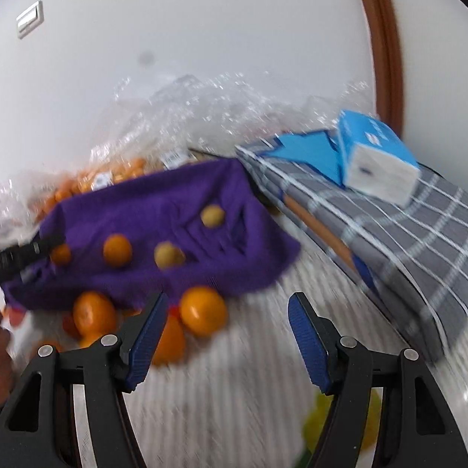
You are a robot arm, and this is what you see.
As the image shows it, is the brownish round fruit at column 116, row 247 left or right of the dull yellow-brown round fruit at column 214, row 215?
Options: right | left
left
Relative position in the image: is the blue-and-white tissue pack right or left of the dull yellow-brown round fruit at column 214, row 215?
Options: left | right
right
Is the dull yellow-brown round fruit at column 214, row 215 too wide for the jaws at an opening of 1.4cm?
Options: No | Yes
Yes
with the brownish round fruit at column 116, row 247 as reference, is the blue-and-white tissue pack up or down in the image
Options: down | up
up
